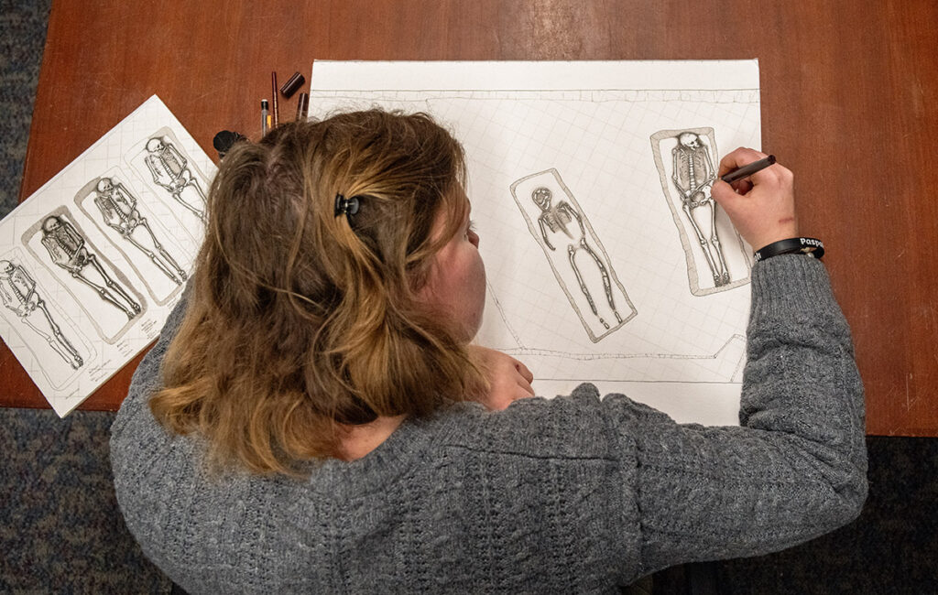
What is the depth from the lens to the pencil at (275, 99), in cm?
89.6
